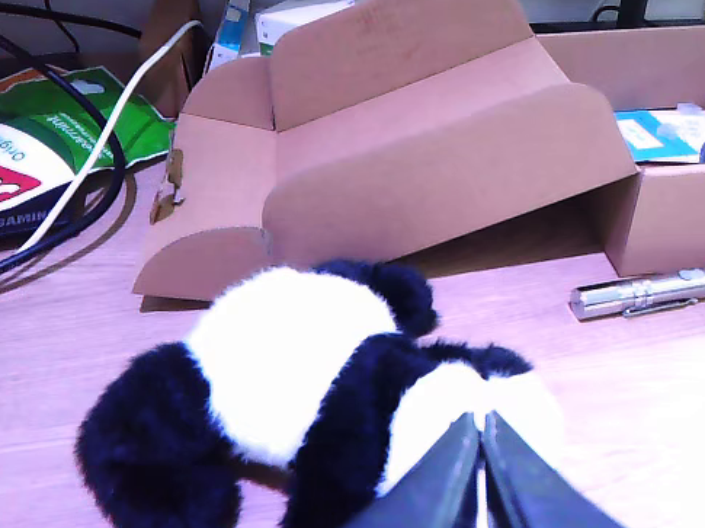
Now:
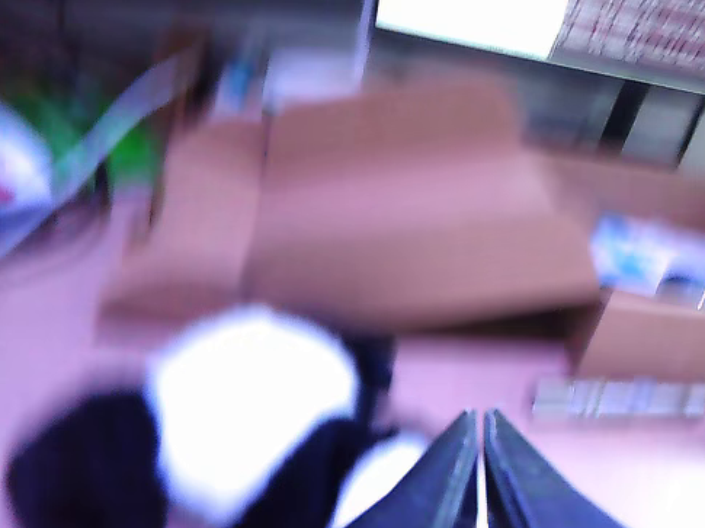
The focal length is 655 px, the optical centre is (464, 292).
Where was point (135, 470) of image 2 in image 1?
[192, 423]
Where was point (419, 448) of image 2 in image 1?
[463, 360]
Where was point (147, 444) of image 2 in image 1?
[196, 399]
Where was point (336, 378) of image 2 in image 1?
[370, 305]
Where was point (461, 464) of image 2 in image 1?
on the gripper
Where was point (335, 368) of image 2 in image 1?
[367, 295]
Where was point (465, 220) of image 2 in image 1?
[476, 119]
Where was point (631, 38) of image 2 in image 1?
out of view
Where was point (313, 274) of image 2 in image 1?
[332, 205]
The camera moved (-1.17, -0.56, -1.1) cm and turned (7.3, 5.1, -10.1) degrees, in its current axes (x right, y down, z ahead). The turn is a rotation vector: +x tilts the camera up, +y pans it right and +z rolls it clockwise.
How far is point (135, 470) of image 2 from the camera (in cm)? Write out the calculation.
In image 1: (192, 423)
Lens distortion: small
With the camera's turn undone = (192, 423) rotated by (-7.3, -5.1, 10.1) degrees = (83, 460)
Shift in x = 83 - 135 = -52 px
Pixels from centre = 83 - 464 = -381 px
Depth = (focal length * move right - pixels from centre * move ahead) / shift = (655 * (-1.17) - (-381) * (-1.1)) / (-52) = (-766.35 - 419.1) / (-52) = -1185.45 / (-52) = 22.8 cm
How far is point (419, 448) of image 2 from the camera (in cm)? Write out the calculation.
In image 1: (463, 360)
Lens distortion: small
With the camera's turn undone = (463, 360) rotated by (-7.3, -5.1, 10.1) degrees = (384, 440)
Shift in x = 384 - 419 = -35 px
Pixels from centre = 384 - 464 = -80 px
Depth = (focal length * move right - pixels from centre * move ahead) / shift = (655 * (-1.17) - (-80) * (-1.1)) / (-35) = (-766.35 - 88) / (-35) = -854.35 / (-35) = 24.4 cm
